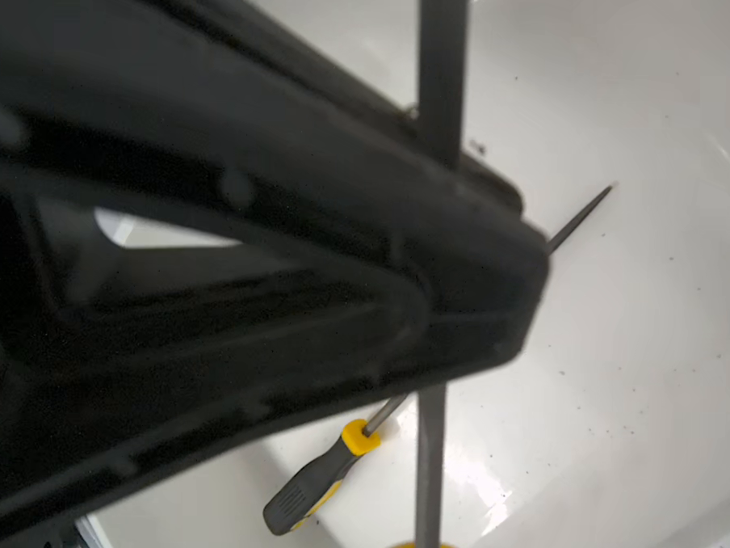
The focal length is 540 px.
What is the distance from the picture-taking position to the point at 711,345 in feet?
0.488

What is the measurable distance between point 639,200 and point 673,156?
1.4 cm

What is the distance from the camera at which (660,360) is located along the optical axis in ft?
0.513

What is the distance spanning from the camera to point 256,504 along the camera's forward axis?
233mm

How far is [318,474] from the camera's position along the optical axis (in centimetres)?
20.9

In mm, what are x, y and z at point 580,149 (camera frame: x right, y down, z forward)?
(68, -36, 170)

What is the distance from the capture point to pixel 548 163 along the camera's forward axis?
17.5cm

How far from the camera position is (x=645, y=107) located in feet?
0.525

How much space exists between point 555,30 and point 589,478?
0.134 m

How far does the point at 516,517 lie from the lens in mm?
182

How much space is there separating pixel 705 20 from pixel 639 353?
0.293 ft

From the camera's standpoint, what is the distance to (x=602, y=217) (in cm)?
16.6

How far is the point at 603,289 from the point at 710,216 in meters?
0.035

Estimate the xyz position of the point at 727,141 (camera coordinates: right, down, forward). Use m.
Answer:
(0.102, -0.034, 0.148)

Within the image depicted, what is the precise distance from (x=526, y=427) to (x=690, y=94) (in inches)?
4.22

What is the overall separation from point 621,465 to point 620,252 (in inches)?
2.53

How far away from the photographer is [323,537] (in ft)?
0.742

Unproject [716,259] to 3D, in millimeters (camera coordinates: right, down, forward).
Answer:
(102, -4, 149)
